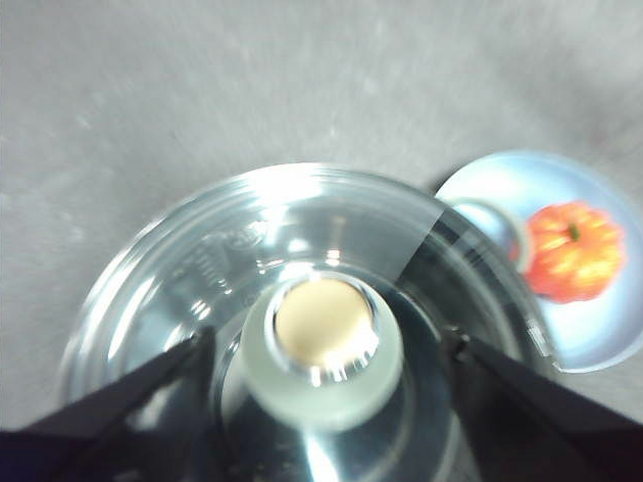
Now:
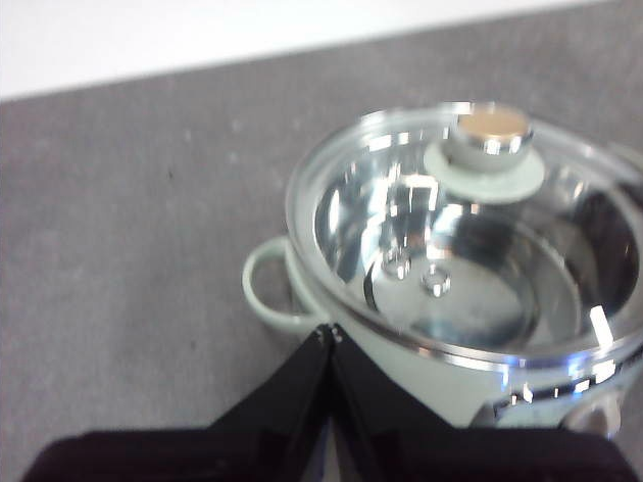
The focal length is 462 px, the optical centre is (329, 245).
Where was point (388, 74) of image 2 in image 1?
[201, 27]
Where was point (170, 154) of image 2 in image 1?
out of view
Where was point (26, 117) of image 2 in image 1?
out of view
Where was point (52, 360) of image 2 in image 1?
out of view
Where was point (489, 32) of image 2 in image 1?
out of view
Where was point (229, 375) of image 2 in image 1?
out of view
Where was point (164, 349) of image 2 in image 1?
out of view
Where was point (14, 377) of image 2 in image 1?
out of view
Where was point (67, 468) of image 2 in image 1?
on the gripper
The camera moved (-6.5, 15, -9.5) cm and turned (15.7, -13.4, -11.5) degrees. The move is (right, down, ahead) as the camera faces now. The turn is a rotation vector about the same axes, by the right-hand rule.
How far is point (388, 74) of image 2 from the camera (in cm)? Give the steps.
Same point in image 1: (201, 27)
Lens distortion: small
Without the rotation = (201, 27) rotated by (-15.7, 13.4, 11.5) degrees = (347, 162)
Shift in y = 162 − 74 = 88 px
Pixels from centre = 162 − 245 = -83 px
Depth = (focal length × move down − pixels from centre × move ahead) ÷ shift = (462 × 15 − (-83) × (-9.5)) ÷ 88 = (6930 − 788.5) ÷ 88 = 6141.5 ÷ 88 = 69.8 cm
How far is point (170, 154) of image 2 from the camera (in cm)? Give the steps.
Same point in image 1: out of view, so can't triangulate
Depth ≈ 57.6 cm
